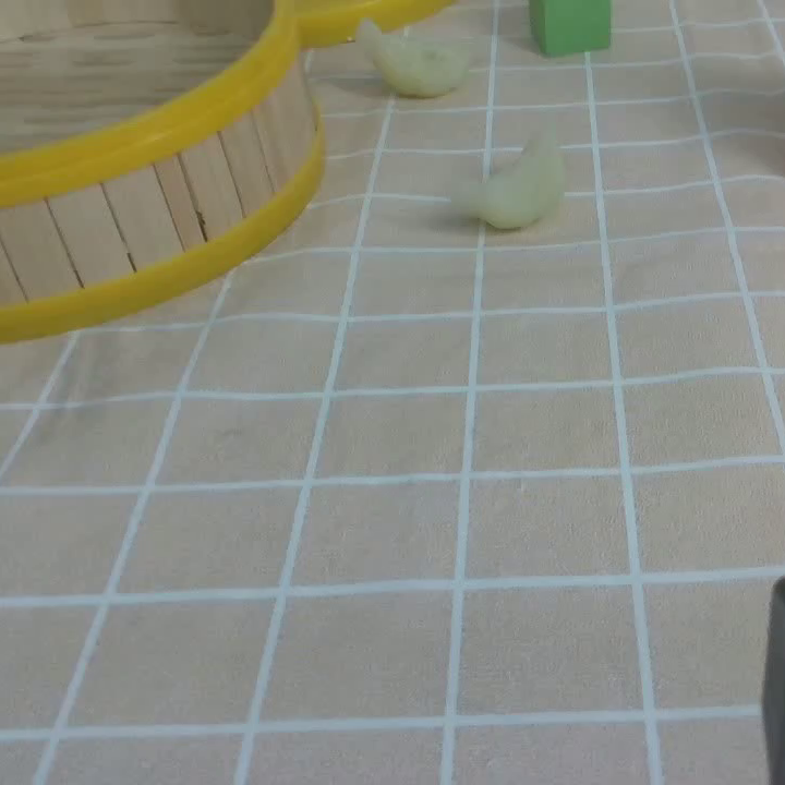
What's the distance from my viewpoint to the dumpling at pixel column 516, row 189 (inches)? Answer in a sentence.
In this image, the depth of the dumpling at pixel column 516, row 189 is roughly 16.1 inches.
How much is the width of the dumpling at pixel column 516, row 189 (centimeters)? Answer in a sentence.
The estimated width of the dumpling at pixel column 516, row 189 is 2.9 centimeters.
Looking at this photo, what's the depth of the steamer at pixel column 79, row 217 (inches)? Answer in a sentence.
Seen from the camera, the steamer at pixel column 79, row 217 lies at a depth of 13.8 inches.
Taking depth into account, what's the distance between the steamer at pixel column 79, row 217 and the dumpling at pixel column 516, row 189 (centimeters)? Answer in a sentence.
The Euclidean distance from the steamer at pixel column 79, row 217 to the dumpling at pixel column 516, row 189 measures 16.6 centimeters.
